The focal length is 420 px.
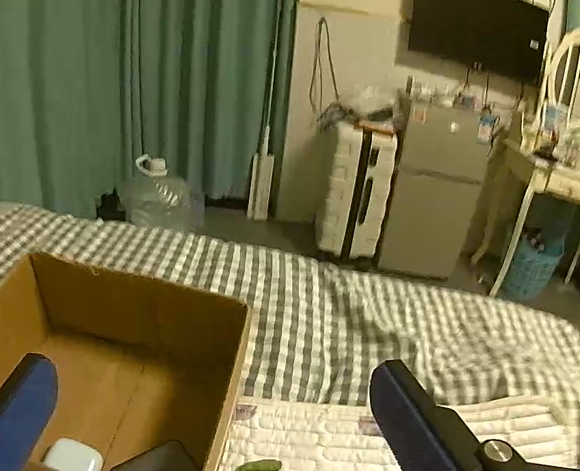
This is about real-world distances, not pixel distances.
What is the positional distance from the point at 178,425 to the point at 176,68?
210.2 cm

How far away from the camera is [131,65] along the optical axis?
2034 millimetres

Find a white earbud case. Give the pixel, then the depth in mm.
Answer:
(74, 459), 284 mm

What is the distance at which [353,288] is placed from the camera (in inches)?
21.61

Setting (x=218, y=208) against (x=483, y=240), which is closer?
(x=483, y=240)

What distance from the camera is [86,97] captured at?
5.808ft

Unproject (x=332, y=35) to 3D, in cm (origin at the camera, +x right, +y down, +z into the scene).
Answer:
(24.3, -98.2, 192.8)

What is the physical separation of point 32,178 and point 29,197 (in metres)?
0.08

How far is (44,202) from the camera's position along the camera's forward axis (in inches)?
61.55

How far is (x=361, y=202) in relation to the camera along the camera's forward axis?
5.973ft

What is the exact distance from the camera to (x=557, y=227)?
199.5cm

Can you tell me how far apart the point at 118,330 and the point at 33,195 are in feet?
4.59

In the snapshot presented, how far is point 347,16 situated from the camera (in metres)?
1.88

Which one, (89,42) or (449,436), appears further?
(89,42)

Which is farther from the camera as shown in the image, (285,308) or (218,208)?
(218,208)

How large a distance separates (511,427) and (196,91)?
214.1 centimetres

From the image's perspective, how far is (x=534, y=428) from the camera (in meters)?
0.34

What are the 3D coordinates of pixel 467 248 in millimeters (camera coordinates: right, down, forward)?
(984, 67, 2185)
